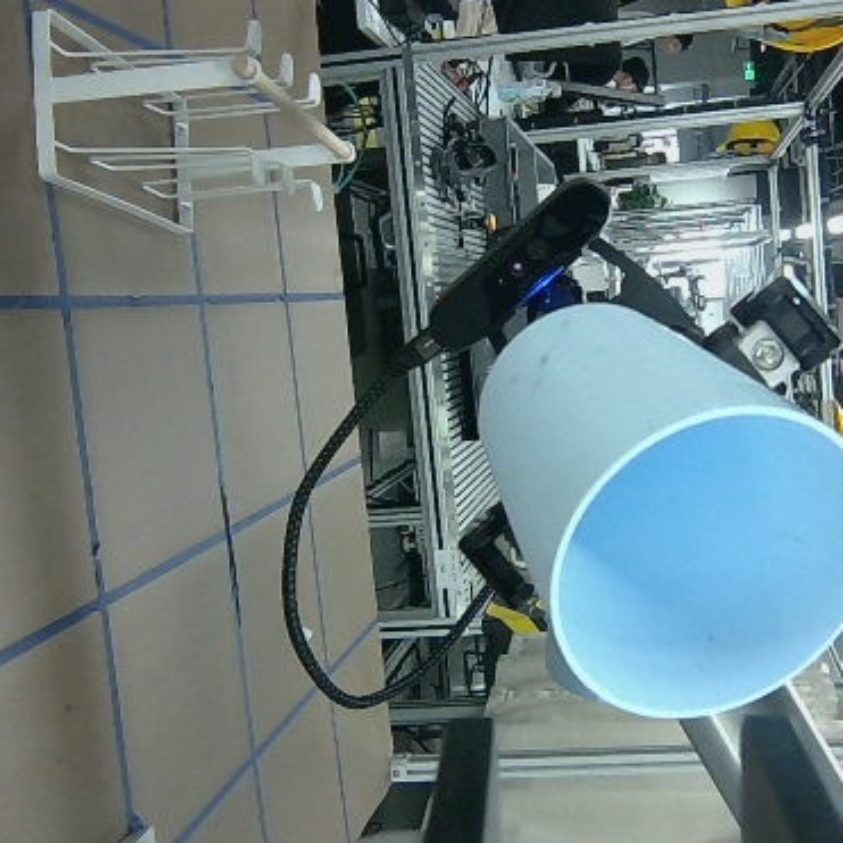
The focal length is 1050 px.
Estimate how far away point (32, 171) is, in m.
0.789
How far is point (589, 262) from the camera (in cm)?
44.8
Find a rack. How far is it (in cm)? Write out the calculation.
Pixel: (142, 76)
Edge pixels: (36, 117), (333, 133)
Size in the image = √((333 - 36)² + (133 - 117)²) = 297 px
Actual size ≈ 23.6 cm
Distance = focal length × actual size / size in the image = 1050 × 23.6 / 297 = 83.4 cm
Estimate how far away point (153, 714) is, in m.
0.905
